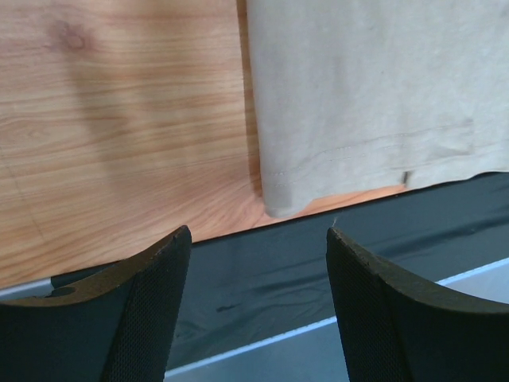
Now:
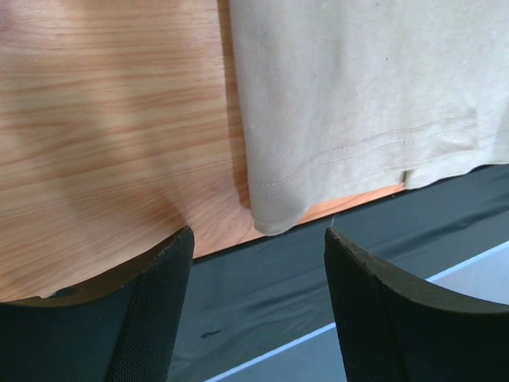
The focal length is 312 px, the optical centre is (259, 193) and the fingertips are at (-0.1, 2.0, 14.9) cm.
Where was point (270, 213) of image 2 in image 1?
[278, 199]
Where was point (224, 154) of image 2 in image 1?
[241, 148]
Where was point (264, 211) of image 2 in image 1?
[272, 197]
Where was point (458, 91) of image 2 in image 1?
[453, 101]
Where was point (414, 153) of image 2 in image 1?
[412, 156]
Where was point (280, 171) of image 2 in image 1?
[286, 163]
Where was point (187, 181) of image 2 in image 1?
[210, 169]
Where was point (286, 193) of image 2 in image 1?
[292, 183]
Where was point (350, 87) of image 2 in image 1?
[349, 95]
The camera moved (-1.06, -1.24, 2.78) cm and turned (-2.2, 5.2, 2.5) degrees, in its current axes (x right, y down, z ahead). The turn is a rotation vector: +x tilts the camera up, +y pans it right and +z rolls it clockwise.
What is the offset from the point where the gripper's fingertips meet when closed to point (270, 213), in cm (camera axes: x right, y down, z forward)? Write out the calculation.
In image 1: (278, 199)
Lens distortion: small
Corrected for the turn = (278, 199) rotated by (2.2, -5.2, -2.5) degrees = (250, 187)
Shift in y = 187 - 213 = -26 px
Pixels from centre = 187 - 193 = -6 px
Depth = (focal length × move down - pixels from centre × move ahead) / shift = (312 × (-1.24) - (-6) × 2.78) / (-26) = (-386.88 - (-16.68)) / (-26) = -370.2 / (-26) = 14.2 cm
Right of the camera = (x - centre x) × depth / focal length = (270 - 259) × 14.2 / 312 = 0.5 cm
Down from the camera = (y - centre y) × depth / focal length = (213 - 193) × 14.2 / 312 = 0.9 cm
From the fingertips = (right, down, depth) - fingertips = (0.5, 0.9, 14.2) - (-0.1, 2.0, 14.9) = (0.6, -1.1, -0.7) cm
If I closed now, would that point be between the fingertips? maybe
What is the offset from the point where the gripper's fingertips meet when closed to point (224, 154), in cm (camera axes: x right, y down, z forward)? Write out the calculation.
In image 1: (241, 148)
Lens distortion: small
Corrected for the turn = (241, 148) rotated by (2.2, -5.2, -2.5) degrees = (210, 137)
Shift in y = 137 - 154 = -17 px
Pixels from centre = 137 - 193 = -56 px
Depth = (focal length × move down - pixels from centre × move ahead) / shift = (312 × (-1.24) - (-56) × 2.78) / (-17) = (-386.88 - (-155.68)) / (-17) = -231.2 / (-17) = 13.6 cm
Right of the camera = (x - centre x) × depth / focal length = (224 - 259) × 13.6 / 312 = -1.5 cm
Down from the camera = (y - centre y) × depth / focal length = (154 - 193) × 13.6 / 312 = -1.7 cm
From the fingertips = (right, down, depth) - fingertips = (-1.5, -1.7, 13.6) - (-0.1, 2.0, 14.9) = (-1.4, -3.7, -1.3) cm
If I closed now, would that point be between the fingertips? no
